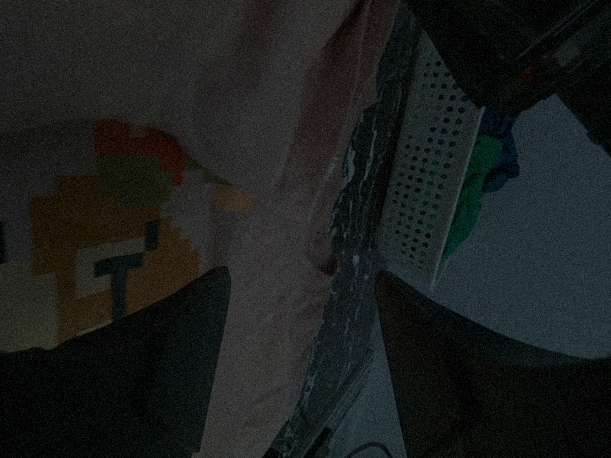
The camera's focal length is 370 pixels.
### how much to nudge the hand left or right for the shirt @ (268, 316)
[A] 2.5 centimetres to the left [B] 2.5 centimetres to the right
A

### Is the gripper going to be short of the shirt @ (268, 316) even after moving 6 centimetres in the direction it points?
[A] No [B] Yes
A

